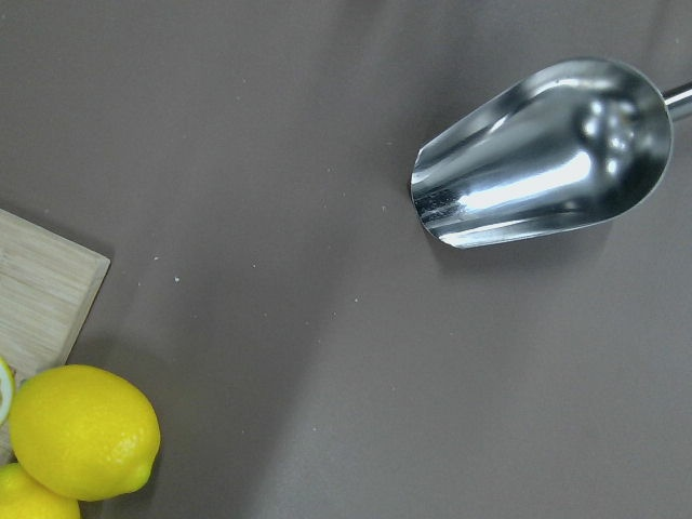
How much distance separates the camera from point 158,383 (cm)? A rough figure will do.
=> Maybe 33 cm.
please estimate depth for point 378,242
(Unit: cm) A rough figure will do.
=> Roughly 33 cm from the viewpoint.
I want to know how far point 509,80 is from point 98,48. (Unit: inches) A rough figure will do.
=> Roughly 11 in.
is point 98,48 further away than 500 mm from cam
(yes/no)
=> no
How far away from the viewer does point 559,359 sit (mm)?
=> 321 mm or so.
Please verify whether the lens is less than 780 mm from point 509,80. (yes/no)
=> yes
